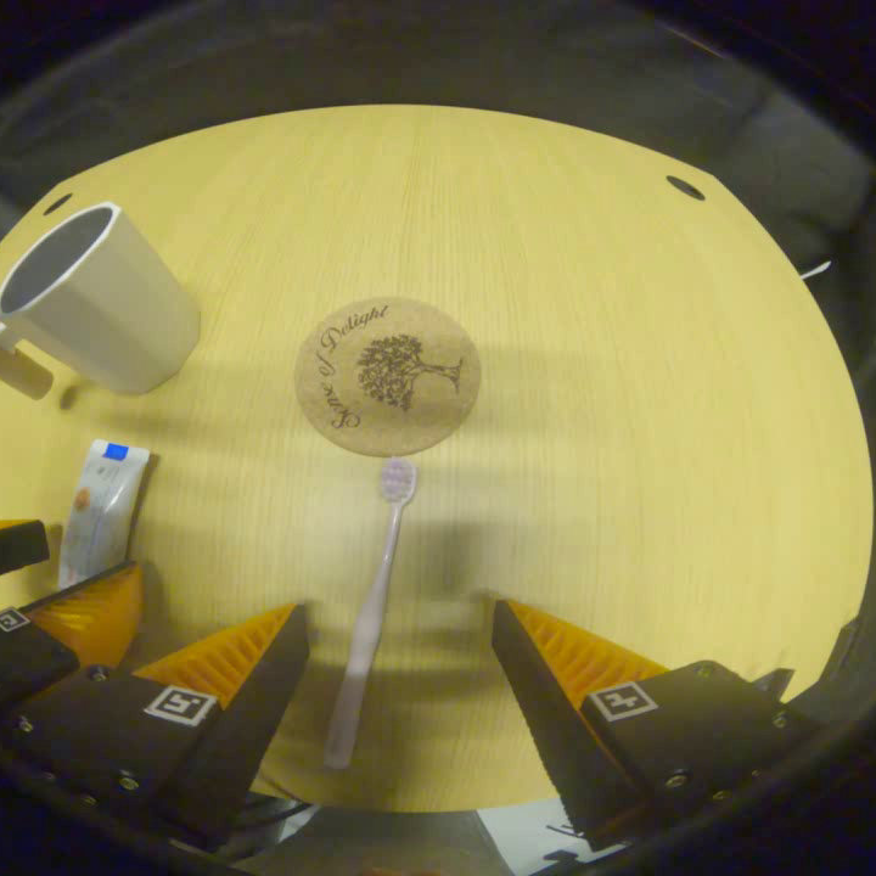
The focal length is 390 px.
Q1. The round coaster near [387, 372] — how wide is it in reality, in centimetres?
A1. roughly 9.7cm

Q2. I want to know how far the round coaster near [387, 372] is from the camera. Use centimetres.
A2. roughly 19.6cm

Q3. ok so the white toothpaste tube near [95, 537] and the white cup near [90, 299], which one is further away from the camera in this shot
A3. the white toothpaste tube

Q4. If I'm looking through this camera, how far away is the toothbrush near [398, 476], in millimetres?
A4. roughly 185mm

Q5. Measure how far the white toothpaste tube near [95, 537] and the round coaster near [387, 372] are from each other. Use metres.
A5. roughly 0.190m

